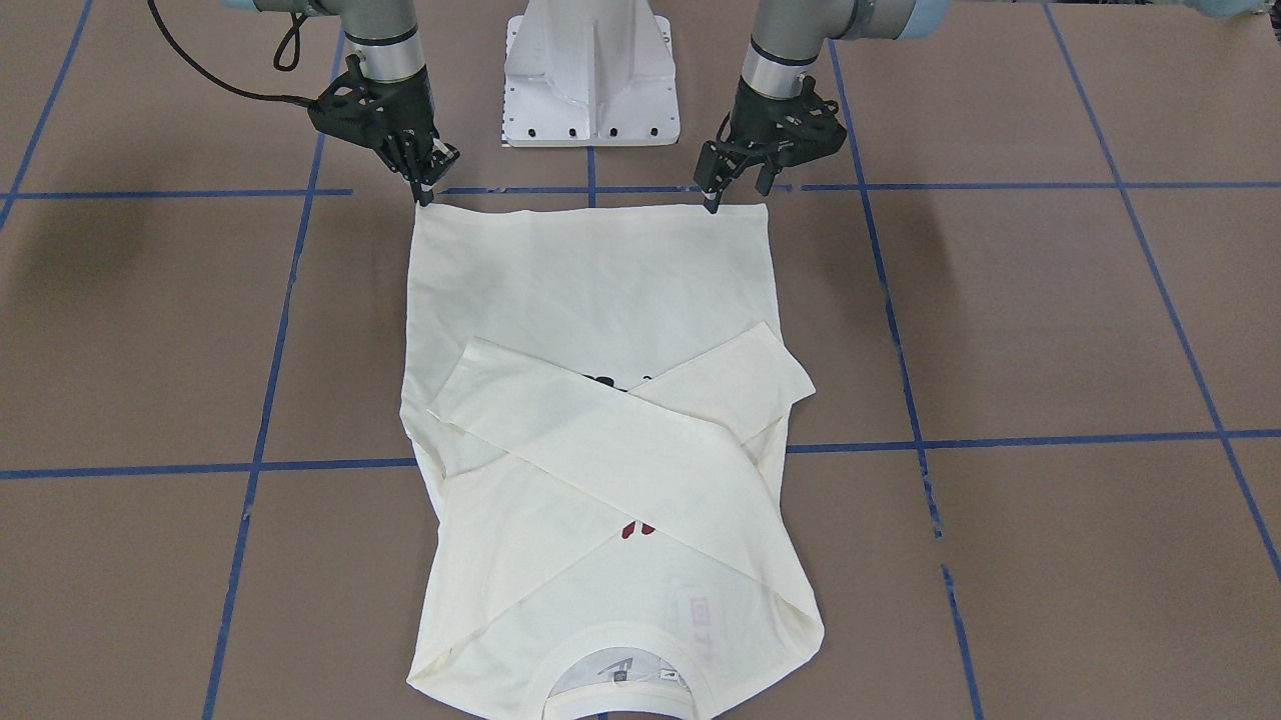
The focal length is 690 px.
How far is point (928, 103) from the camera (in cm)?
110.8
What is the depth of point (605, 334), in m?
0.90
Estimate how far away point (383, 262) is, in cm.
93.1
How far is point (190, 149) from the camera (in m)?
1.00
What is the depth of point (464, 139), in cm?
102.2
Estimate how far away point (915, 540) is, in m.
0.81
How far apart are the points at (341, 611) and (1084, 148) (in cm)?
122.5
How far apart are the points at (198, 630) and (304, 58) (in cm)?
85.2
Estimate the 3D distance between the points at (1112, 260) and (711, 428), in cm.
65.6
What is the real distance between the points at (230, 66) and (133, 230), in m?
0.32
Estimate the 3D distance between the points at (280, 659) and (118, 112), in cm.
83.9
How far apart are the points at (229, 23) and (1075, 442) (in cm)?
138.5
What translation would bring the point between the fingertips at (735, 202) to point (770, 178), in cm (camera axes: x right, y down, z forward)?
4.3, -2.7, -1.6
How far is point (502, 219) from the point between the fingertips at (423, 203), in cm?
10.9
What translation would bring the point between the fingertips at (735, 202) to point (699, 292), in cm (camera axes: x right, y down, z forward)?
-4.6, 11.6, 2.3
